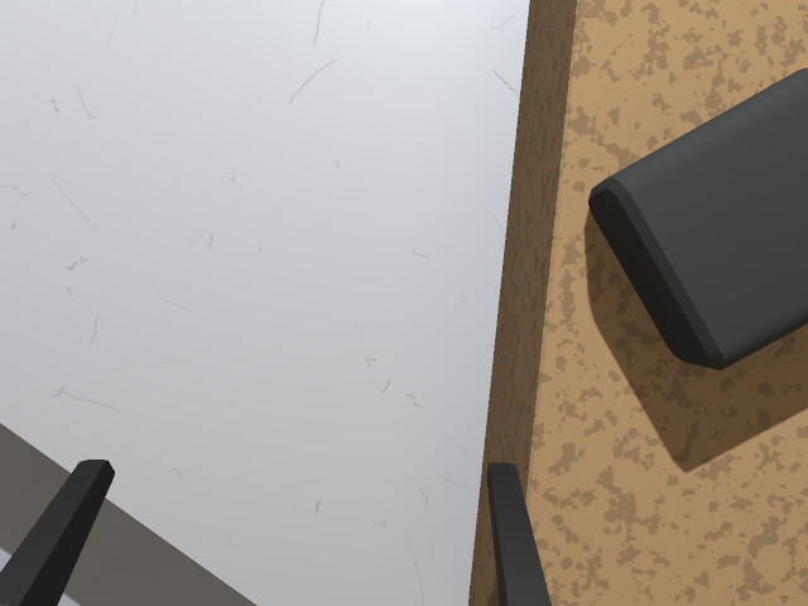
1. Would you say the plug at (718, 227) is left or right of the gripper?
right
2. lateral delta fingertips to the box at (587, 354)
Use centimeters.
6.7 to the right
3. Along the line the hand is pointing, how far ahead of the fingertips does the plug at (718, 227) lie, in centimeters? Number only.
1.5
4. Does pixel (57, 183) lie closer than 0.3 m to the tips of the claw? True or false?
True.
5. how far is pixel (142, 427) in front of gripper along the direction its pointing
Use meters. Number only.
0.064
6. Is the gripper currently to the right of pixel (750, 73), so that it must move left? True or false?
False.
